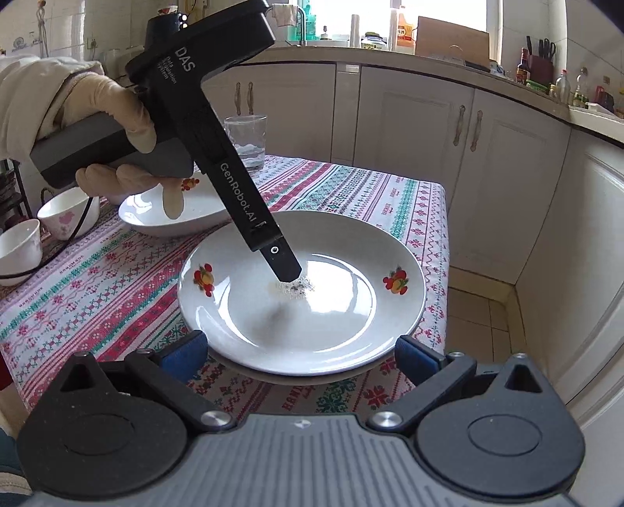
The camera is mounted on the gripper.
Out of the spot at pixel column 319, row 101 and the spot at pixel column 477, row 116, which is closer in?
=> the spot at pixel column 477, row 116
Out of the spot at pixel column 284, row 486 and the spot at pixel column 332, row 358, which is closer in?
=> the spot at pixel column 284, row 486
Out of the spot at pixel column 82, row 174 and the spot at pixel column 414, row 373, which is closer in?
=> the spot at pixel column 414, row 373
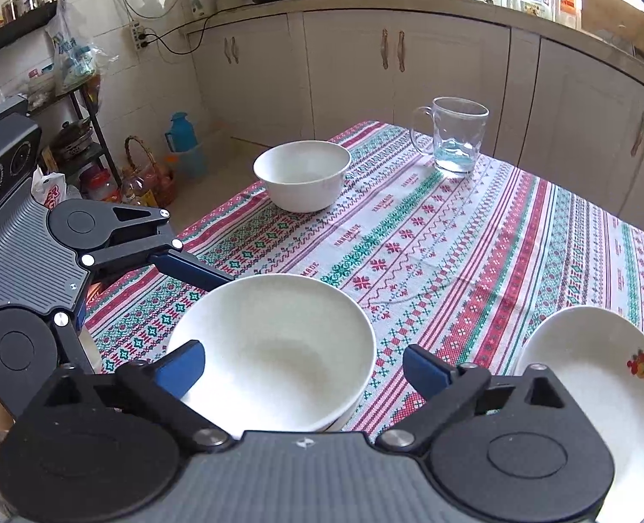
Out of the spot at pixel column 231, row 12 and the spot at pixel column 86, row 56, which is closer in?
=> the spot at pixel column 86, row 56
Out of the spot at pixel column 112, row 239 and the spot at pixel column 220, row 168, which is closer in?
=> the spot at pixel column 112, row 239
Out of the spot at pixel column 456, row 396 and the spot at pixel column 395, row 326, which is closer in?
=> the spot at pixel column 456, row 396
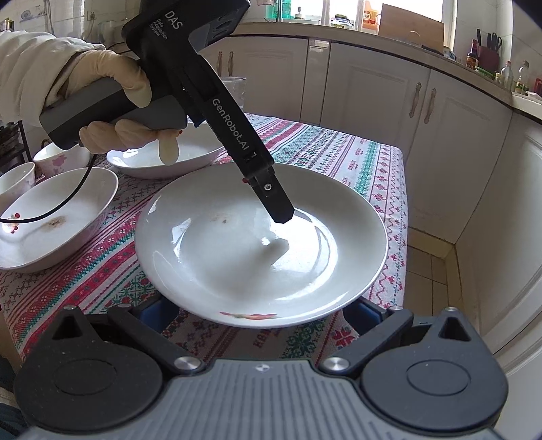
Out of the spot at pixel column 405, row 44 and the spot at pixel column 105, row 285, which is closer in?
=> the spot at pixel column 105, row 285
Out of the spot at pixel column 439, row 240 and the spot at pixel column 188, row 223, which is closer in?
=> the spot at pixel column 188, row 223
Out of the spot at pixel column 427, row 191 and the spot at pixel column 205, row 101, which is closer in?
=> the spot at pixel column 205, row 101
